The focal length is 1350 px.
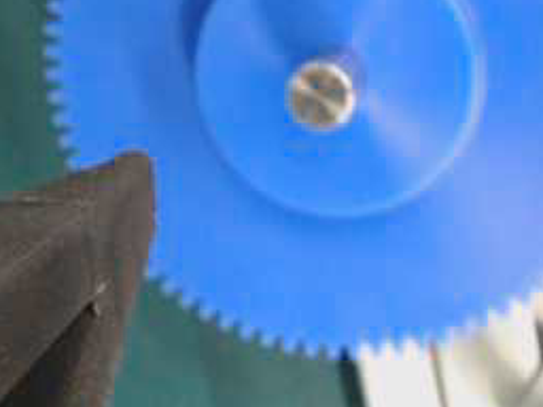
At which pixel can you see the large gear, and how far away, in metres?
(351, 56), 0.257 metres

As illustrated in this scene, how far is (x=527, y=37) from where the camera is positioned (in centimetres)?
26.3

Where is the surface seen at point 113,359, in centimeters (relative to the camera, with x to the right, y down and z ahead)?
(-1.8, 1.8, 15.7)

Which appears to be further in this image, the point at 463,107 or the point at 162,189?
the point at 162,189

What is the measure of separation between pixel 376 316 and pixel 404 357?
0.100ft

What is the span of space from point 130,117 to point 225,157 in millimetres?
22

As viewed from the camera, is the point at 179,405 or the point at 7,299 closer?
the point at 7,299

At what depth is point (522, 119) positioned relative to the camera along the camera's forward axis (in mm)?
267

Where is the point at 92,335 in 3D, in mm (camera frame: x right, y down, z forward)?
(-19, 14, 147)

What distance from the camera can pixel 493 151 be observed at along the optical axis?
0.270 meters

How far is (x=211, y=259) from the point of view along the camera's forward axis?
0.289 m

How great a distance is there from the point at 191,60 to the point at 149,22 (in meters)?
0.012

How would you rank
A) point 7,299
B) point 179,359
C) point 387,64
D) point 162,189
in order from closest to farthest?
point 7,299 < point 387,64 < point 162,189 < point 179,359

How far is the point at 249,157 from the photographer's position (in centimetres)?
27.1

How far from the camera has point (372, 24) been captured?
0.848 feet

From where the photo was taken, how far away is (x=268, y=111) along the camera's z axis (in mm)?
266

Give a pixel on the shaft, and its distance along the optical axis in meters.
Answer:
(321, 96), 0.247 meters

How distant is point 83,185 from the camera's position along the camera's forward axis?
149mm

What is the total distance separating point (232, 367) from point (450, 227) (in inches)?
3.84
